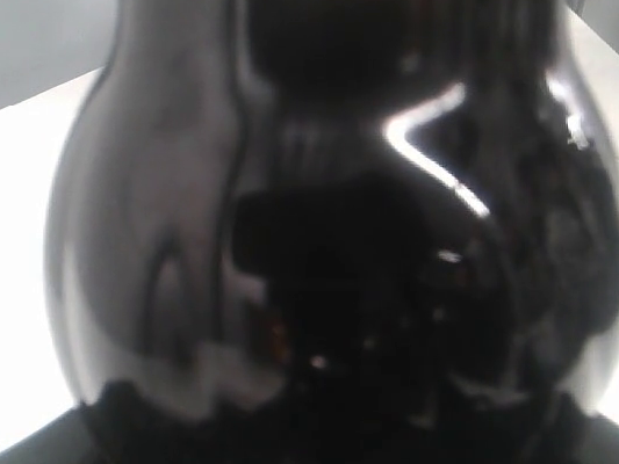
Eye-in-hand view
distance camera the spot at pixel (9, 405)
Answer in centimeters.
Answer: 25.0
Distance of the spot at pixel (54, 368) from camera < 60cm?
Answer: yes
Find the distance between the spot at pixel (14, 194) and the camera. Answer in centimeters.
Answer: 42.4
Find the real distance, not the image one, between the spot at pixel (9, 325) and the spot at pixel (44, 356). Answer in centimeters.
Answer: 3.5
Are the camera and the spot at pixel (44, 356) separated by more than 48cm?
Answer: no
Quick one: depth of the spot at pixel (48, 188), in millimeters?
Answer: 432
